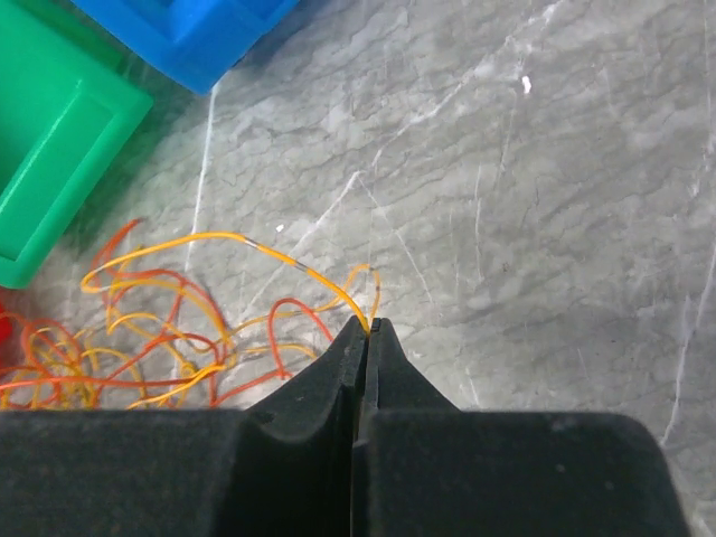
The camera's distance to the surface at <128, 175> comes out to 27.0 cm.
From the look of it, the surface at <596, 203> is 19.3 cm from the camera.
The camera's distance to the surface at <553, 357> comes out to 19.6 cm.
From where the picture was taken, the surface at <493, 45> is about 20.8 cm away.
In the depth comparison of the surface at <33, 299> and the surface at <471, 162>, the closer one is the surface at <471, 162>.
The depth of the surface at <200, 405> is 24.9 cm.
